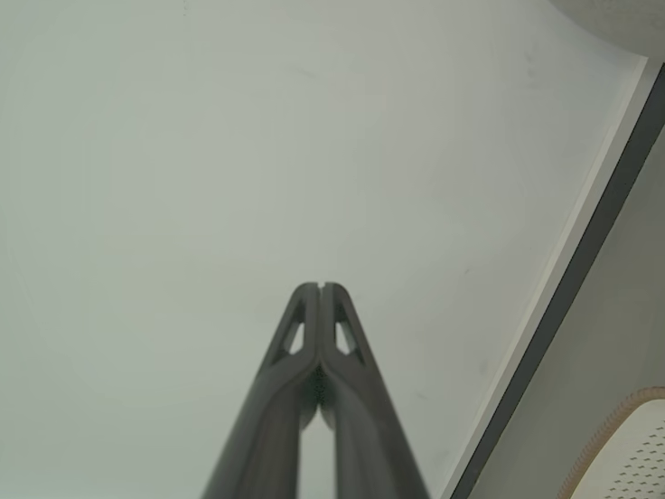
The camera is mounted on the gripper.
Answer this for the image: point (447, 284) closer to the camera than the basket near (635, 468)?
=> no
How long would a straight line from the basket near (635, 468) to point (618, 246) be? No need to be exact. Reply in plain English.
=> 31 centimetres or so.
Between point (467, 489) and point (274, 13), which is nearer the lens? Reply in plain English.
=> Point (274, 13) is closer.
Roughly how far is point (447, 284) from point (6, 379) in the actual scene? No need to be exact. Reply in plain English.
=> Just about 74 centimetres.
Point (644, 13): more than 53 centimetres from the lens or not?
=> no
